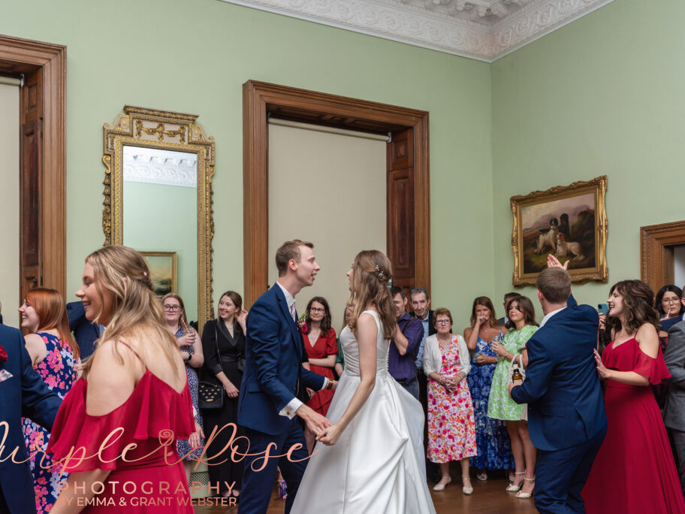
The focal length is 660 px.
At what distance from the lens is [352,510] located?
11.9ft

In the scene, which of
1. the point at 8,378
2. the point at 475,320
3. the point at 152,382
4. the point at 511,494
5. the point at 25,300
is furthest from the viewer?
the point at 475,320

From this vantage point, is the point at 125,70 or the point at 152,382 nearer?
the point at 152,382

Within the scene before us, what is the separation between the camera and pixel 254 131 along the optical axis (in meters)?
7.25

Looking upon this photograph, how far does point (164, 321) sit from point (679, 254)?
617 centimetres

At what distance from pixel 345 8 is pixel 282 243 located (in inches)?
117

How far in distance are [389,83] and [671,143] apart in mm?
3355

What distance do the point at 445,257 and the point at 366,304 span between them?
4787 mm

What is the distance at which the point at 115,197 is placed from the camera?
21.7 ft

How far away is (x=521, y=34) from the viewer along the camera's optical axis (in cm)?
860

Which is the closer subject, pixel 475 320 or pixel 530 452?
pixel 530 452

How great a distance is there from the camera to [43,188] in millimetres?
6223

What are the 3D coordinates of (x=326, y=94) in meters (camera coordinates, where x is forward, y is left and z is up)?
(7.75, 0.19, 1.92)

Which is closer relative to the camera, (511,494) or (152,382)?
(152,382)

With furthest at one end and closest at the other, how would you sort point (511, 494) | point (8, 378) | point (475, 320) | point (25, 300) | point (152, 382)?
point (475, 320)
point (511, 494)
point (25, 300)
point (8, 378)
point (152, 382)

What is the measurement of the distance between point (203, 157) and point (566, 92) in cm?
441

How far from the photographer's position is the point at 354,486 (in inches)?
144

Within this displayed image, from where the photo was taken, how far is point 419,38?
8.54 meters

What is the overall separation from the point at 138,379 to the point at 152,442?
0.72ft

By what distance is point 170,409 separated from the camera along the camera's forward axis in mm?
2219

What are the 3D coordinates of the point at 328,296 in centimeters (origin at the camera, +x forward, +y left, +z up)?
(805, 17, -48)

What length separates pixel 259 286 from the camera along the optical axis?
712 cm

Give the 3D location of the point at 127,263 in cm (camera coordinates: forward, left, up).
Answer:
(231, 76, -2)
